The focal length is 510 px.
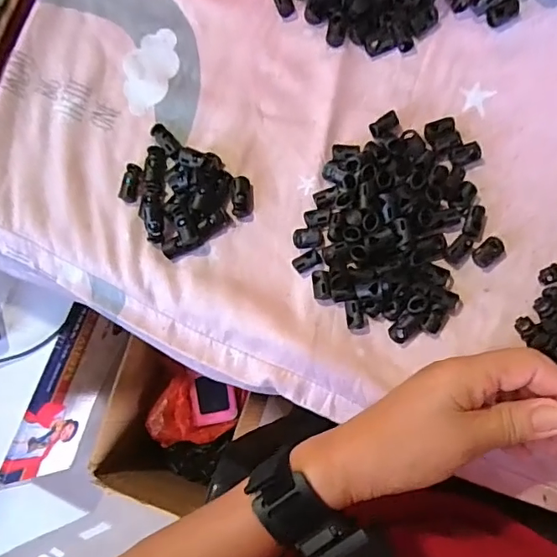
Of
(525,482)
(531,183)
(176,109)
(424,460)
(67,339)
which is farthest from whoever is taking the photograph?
(67,339)

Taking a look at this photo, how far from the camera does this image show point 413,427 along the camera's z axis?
26.3 centimetres

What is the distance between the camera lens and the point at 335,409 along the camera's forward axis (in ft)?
1.203

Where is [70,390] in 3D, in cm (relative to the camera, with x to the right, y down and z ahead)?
(-32.4, 18.0, 77.7)

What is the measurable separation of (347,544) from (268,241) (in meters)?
0.221

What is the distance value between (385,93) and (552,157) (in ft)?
0.409

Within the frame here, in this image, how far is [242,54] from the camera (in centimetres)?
42.6

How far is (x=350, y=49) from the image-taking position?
415 mm

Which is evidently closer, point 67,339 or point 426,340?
point 426,340

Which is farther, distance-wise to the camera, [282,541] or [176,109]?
[176,109]

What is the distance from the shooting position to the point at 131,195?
0.406 meters

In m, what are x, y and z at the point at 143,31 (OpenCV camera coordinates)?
(-0.103, -0.181, 0.437)

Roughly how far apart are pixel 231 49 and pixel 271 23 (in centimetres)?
3.5

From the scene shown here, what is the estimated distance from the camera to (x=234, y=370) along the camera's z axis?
0.381 metres

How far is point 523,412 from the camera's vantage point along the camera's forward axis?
0.268 m

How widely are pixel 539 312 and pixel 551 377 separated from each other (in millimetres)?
88

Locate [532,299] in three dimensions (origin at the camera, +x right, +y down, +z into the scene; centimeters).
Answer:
(17.3, 1.8, 35.0)

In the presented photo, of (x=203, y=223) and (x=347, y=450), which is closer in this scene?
(x=347, y=450)

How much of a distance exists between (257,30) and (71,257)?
222mm

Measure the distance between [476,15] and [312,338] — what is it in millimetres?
258

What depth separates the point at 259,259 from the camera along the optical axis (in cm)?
39.0

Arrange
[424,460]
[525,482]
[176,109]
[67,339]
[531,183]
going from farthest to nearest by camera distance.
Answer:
[67,339], [176,109], [531,183], [525,482], [424,460]

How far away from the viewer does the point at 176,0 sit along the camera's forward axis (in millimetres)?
440
